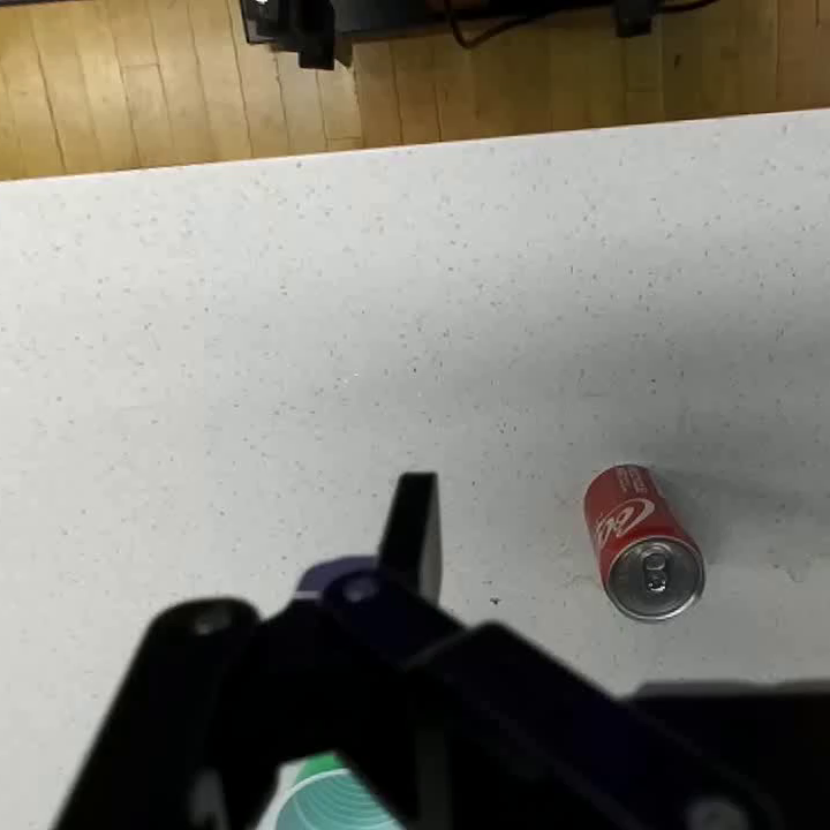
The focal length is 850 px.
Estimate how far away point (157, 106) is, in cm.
129.4
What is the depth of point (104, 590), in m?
0.561
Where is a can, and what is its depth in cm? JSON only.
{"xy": [650, 560], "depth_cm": 44.7}
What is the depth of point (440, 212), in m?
0.490
